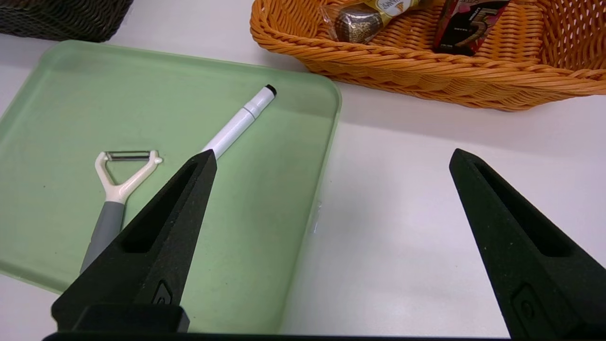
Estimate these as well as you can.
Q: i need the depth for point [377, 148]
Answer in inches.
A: 12.1 inches
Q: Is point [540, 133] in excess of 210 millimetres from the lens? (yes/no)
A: Yes
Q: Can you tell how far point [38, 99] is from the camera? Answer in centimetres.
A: 37.0 centimetres
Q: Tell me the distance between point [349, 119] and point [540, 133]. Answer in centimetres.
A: 18.4 centimetres
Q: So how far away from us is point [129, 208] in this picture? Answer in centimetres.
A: 30.4 centimetres
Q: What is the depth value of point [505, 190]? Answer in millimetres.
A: 97 millimetres
